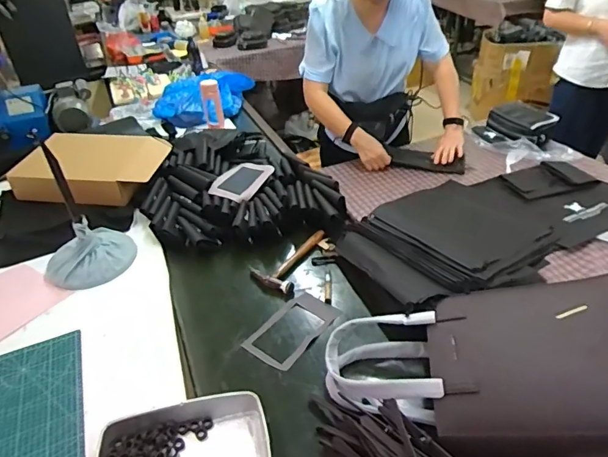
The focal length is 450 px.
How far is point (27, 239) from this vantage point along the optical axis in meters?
1.180

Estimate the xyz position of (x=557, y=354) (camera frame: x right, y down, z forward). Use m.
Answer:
(0.391, 0.195, 0.703)

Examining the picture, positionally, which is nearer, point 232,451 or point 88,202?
point 232,451

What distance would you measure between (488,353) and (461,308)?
0.107 meters

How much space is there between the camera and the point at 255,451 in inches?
29.25

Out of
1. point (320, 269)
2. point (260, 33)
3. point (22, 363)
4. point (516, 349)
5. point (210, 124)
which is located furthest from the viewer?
point (260, 33)

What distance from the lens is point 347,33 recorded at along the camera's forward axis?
1372 millimetres

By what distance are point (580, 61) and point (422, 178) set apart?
3.164ft

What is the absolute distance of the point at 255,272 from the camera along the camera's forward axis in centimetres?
110.2

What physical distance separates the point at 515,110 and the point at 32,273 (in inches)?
59.63

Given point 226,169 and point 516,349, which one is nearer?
point 516,349

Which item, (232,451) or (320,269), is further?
(320,269)

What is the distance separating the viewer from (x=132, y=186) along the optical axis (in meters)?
1.326

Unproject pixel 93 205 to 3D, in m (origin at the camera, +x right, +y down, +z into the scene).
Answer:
(-0.561, -0.061, 1.210)

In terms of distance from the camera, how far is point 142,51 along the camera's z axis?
260.1cm

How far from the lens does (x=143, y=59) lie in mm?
2487

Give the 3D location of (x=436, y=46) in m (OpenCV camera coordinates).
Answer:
(0.418, -0.575, 1.441)

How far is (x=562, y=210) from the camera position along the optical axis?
3.839ft

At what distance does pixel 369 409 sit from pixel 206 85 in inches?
52.46

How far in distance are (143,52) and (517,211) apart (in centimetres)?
226.4

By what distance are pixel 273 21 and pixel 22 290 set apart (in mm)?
2123

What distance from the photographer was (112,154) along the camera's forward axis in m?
1.407

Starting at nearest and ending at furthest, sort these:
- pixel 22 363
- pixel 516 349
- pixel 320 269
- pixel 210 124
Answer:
1. pixel 516 349
2. pixel 22 363
3. pixel 320 269
4. pixel 210 124
